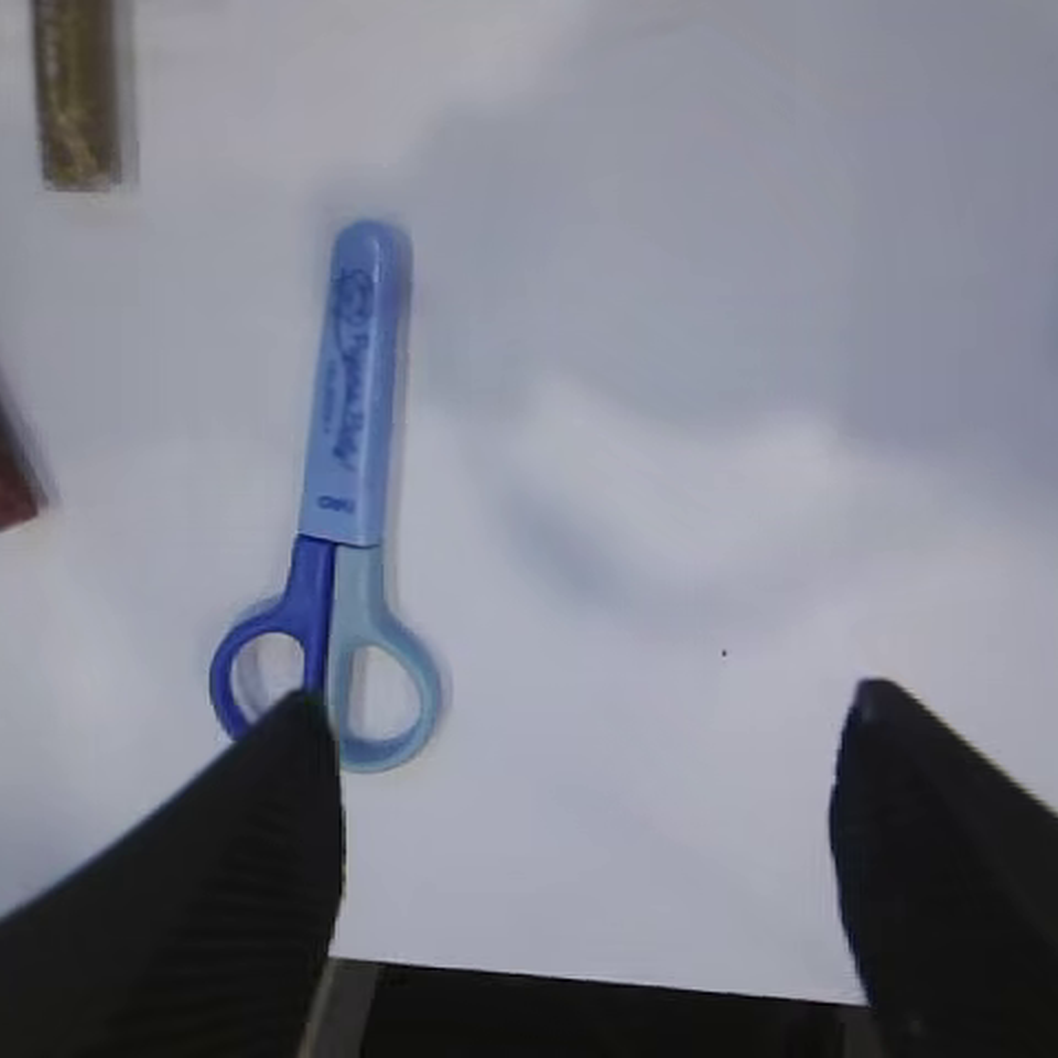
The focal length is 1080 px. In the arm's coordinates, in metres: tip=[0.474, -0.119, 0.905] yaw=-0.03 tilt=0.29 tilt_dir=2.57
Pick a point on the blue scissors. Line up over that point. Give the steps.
Blue scissors: at (344, 439)
Going straight down, the gripper lands at: (701, 468)
Error right in the picture ≈ -0.075 m
Error up in the picture ≈ 0.005 m
Picture right, in the arm's axes = (cos(yaw), sin(yaw)) = (cos(-0.03), sin(-0.03)) = (1.000, -0.030)
Picture up, in the arm's axes = (-sin(yaw), cos(yaw)) = (0.030, 1.000)
Move = error right × picture right + error up × picture up = -0.075 × (1.000, -0.030) + 0.005 × (0.030, 1.000) = (-0.075, 0.007) m
New position = tip + move = (0.474, -0.119) + (-0.075, 0.007) = (0.399, -0.112) m
Distance to move = √((-0.075)² + 0.007²) = 0.075 m
Lined up before moving (within 0.02 m)? 0.075 ≥ 0.02, so no
